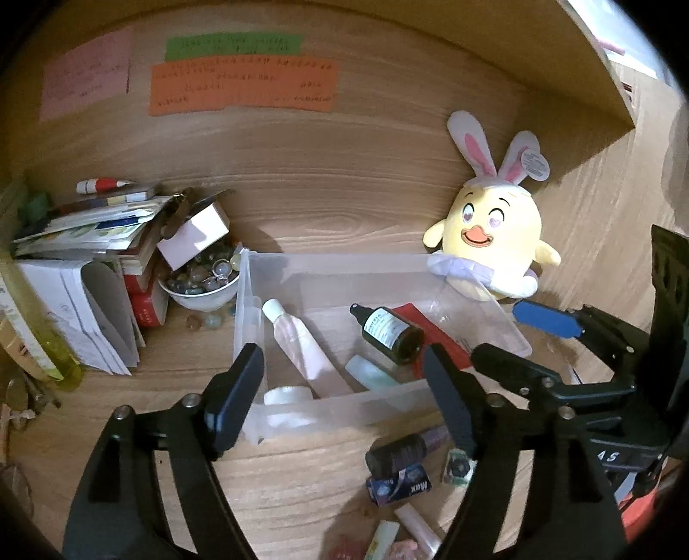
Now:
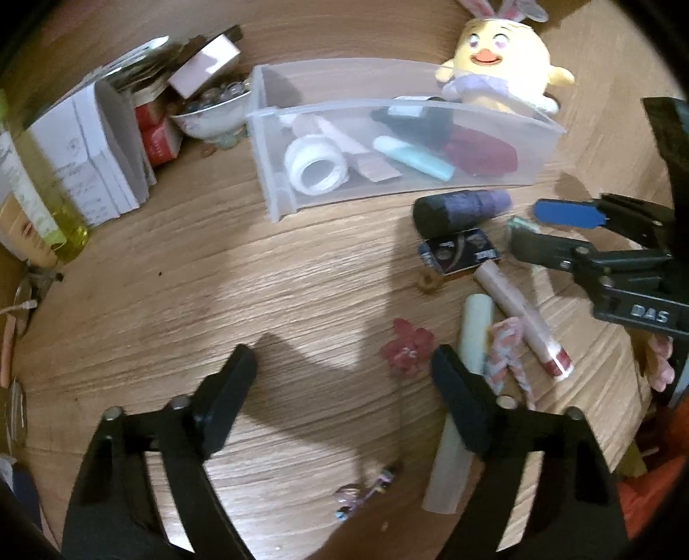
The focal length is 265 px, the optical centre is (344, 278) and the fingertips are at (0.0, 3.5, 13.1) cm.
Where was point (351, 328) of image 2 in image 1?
[308, 536]
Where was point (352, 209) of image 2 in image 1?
[318, 441]
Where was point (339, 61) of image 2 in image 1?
[326, 258]
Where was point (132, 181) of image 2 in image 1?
[124, 353]
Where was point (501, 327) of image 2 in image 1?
[397, 550]
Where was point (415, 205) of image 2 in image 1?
[367, 452]
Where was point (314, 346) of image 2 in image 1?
[283, 544]
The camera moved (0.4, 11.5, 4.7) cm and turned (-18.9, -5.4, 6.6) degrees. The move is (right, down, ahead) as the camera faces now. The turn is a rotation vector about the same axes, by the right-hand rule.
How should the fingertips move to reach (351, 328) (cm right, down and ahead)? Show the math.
Same point in image 1: (308, 536)
Lens distortion: too large to triangulate
Estimated depth ~ 13.0 cm
Right of the camera = (x - centre x) * depth / focal length = (351 - 344) * 13.0 / 265 = 0.3 cm
Down from the camera = (y - centre y) * depth / focal length = (328 - 278) * 13.0 / 265 = 2.5 cm
From the fingertips = (right, down, depth) - fingertips = (0.3, 2.5, 13.0) - (0.0, 3.5, 13.1) = (0.3, -1.0, -0.1) cm
Between the fingers? yes
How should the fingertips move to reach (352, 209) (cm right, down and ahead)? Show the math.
Same point in image 1: (318, 441)
Lens distortion: too large to triangulate
Estimated depth ~ 17.7 cm
Right of the camera = (x - centre x) * depth / focal length = (352 - 344) * 17.7 / 265 = 0.5 cm
Down from the camera = (y - centre y) * depth / focal length = (209 - 278) * 17.7 / 265 = -4.6 cm
From the fingertips = (right, down, depth) - fingertips = (0.5, -4.6, 17.7) - (0.0, 3.5, 13.1) = (0.5, -8.1, 4.6) cm
Between the fingers? no
